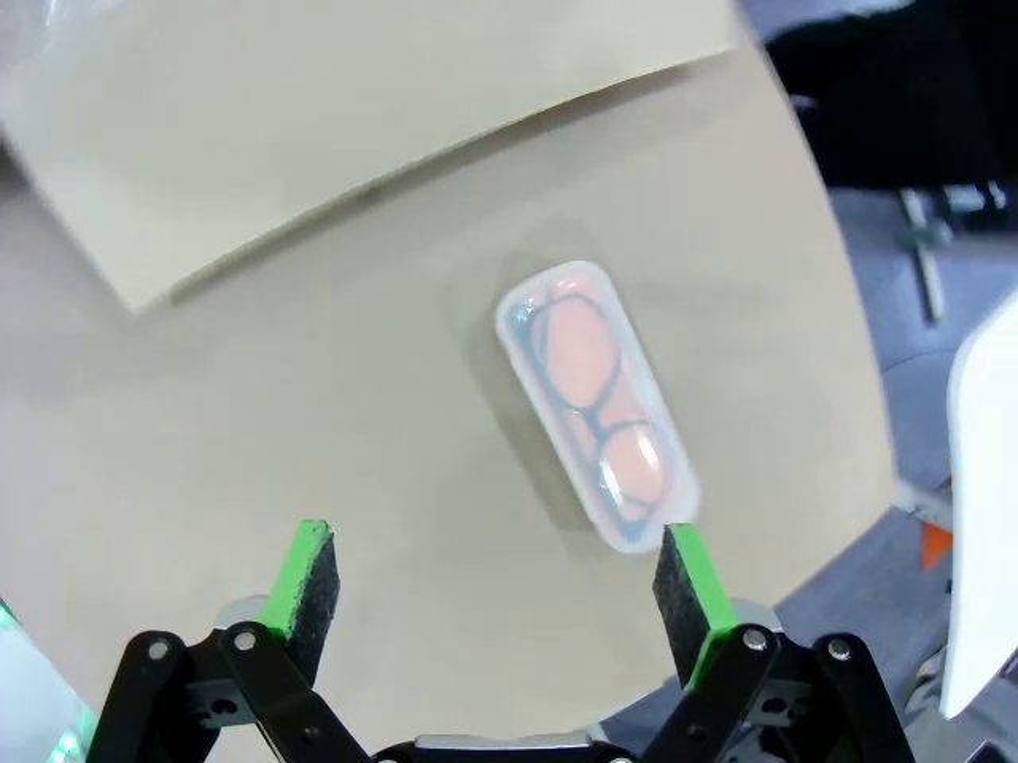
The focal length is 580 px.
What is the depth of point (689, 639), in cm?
10.8
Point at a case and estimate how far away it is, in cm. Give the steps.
Pixel: (597, 404)
Edges: (548, 435), (657, 383)
Apparent span = √((657 - 548)² + (435 - 383)²) = 121 px
True span ≈ 6.7 cm
Depth = focal length × true span / apparent span = 580 × 6.7 / 121 = 32.1 cm
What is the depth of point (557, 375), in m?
0.299
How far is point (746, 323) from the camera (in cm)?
31.6
